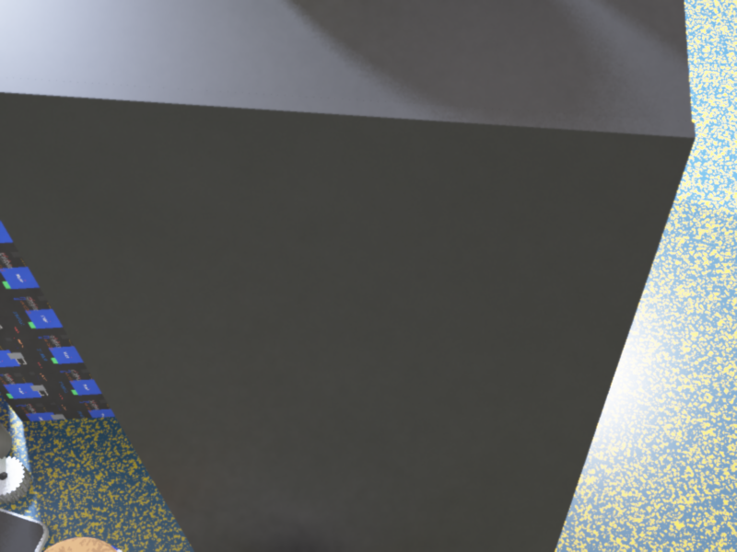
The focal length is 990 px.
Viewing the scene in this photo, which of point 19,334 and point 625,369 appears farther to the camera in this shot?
point 625,369

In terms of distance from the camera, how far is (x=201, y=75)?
30.5 centimetres

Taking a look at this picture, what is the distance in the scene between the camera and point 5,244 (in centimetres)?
63.1

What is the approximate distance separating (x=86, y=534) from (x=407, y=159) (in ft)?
1.916

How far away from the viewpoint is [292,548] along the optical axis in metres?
0.641

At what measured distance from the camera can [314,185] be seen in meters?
0.322

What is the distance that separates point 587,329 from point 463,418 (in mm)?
96

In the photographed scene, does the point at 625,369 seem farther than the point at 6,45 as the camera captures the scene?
Yes

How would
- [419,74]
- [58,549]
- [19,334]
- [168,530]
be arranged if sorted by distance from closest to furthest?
[419,74] → [58,549] → [19,334] → [168,530]

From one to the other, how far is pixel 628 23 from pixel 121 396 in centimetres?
29.6

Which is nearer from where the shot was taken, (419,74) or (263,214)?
(419,74)

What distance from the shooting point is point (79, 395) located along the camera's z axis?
0.805 m

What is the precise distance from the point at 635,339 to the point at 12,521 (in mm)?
536

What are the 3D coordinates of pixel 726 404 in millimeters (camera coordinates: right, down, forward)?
(296, 106, 821)

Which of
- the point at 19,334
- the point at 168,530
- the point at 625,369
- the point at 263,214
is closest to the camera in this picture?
the point at 263,214

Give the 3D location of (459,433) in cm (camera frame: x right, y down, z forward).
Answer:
(4.2, 7.4, 46.4)

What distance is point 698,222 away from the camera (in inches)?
36.43

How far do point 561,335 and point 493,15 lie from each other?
129mm

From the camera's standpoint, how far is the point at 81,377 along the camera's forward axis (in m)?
0.781

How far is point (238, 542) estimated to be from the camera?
644mm

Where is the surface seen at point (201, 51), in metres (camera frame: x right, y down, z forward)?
(-0.052, -0.071, 0.311)

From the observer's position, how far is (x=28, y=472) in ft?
2.645

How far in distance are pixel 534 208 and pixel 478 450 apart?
0.627 feet
